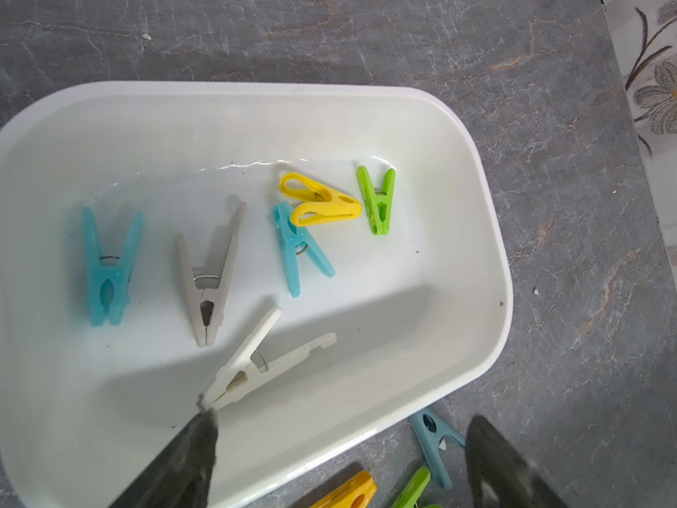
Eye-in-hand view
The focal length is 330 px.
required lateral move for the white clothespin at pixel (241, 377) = left
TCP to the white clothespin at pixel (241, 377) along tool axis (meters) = 0.073
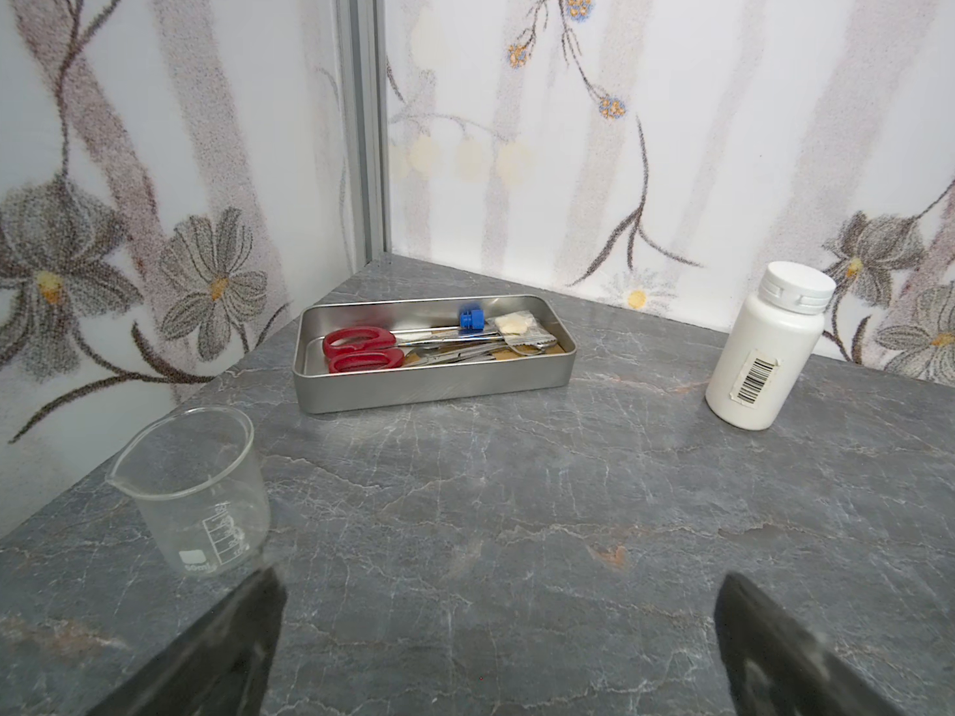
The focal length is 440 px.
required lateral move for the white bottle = right
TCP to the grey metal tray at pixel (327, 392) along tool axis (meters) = 0.180
